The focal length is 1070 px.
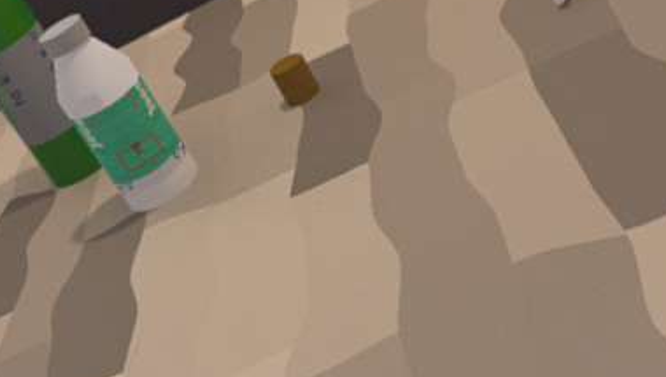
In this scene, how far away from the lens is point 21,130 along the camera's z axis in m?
0.774

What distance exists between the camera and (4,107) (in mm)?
766

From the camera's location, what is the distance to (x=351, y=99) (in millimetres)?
684

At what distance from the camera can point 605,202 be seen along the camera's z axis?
475 mm

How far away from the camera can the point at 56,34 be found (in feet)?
2.109

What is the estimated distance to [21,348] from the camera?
61.8 cm

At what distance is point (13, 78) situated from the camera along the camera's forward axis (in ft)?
2.455

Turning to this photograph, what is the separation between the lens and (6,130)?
0.993 m

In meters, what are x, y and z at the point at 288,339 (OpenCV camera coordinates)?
(-0.021, 0.071, 0.501)
